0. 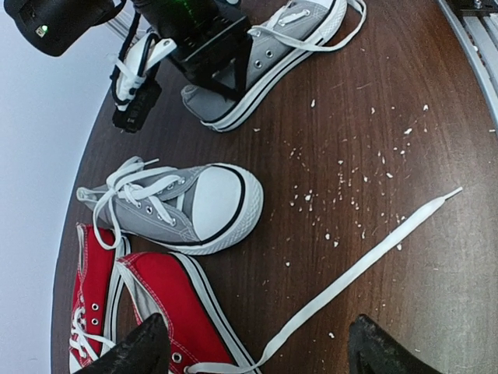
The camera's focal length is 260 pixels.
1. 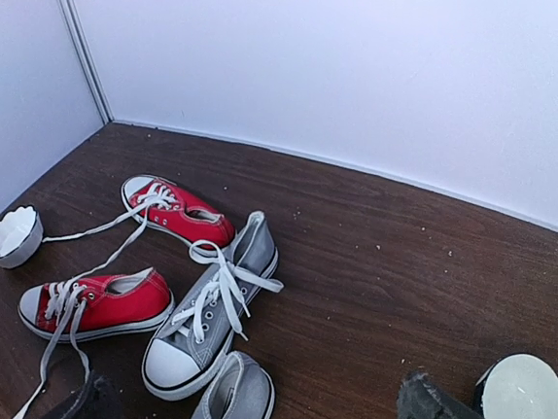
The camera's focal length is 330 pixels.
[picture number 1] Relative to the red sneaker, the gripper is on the right.
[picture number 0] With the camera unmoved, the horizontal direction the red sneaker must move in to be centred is right.
